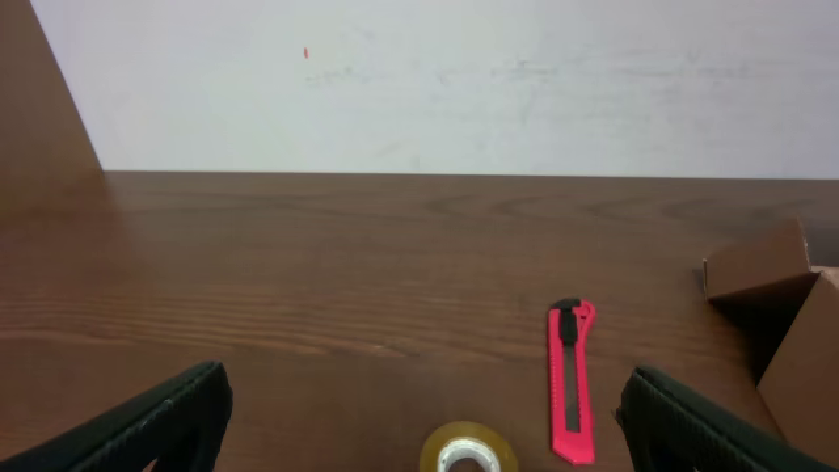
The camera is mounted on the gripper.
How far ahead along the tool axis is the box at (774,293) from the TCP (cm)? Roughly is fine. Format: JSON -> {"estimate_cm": 18}
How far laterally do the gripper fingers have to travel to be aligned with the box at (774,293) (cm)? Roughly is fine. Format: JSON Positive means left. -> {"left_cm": -25}
